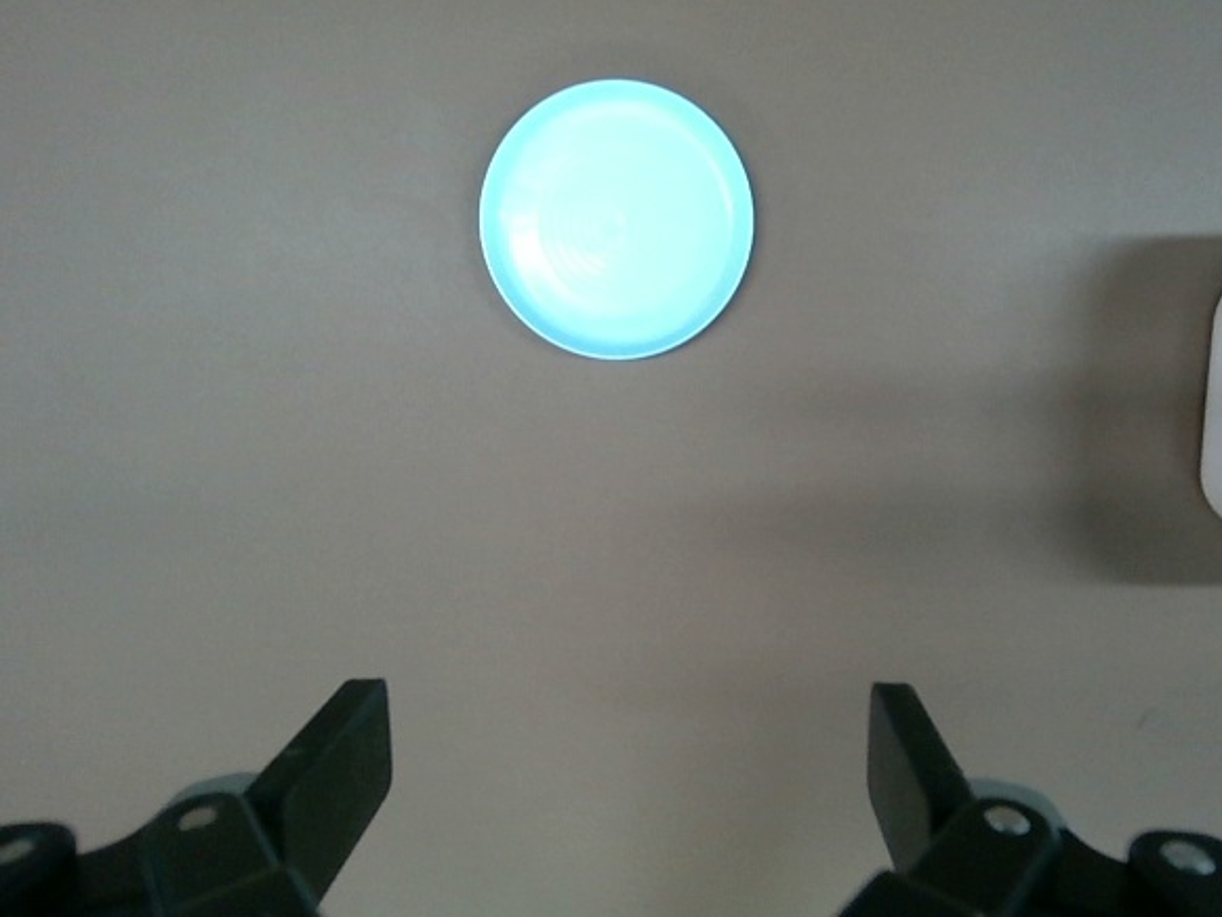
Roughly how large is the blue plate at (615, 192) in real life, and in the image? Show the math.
Real size ≈ 18.5 cm
Edge pixels: (616, 80), (616, 358)
Apparent size = 358 - 80 = 278 px
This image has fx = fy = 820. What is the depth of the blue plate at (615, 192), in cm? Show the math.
Distance = focal length * real size / apparent size = 820 * 18.5 / 278 = 54.6 cm
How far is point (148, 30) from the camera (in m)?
0.547
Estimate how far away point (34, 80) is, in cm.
55.0
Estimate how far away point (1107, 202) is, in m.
0.570
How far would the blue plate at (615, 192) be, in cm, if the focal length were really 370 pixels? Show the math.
Distance = focal length * real size / apparent size = 370 * 18.5 / 278 = 24.6 cm
